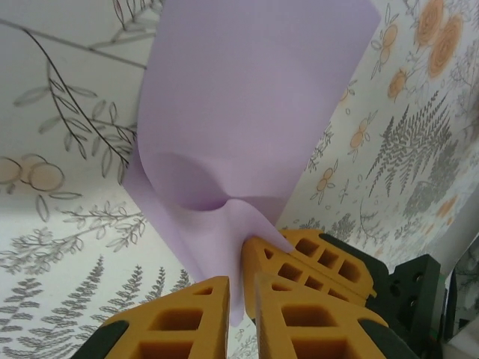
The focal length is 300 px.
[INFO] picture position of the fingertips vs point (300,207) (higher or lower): Lower.
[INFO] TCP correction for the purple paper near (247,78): Right: 0.2 centimetres, up: 5.8 centimetres.
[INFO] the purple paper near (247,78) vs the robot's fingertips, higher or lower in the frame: Higher.
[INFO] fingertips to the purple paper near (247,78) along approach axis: 5.1 centimetres.
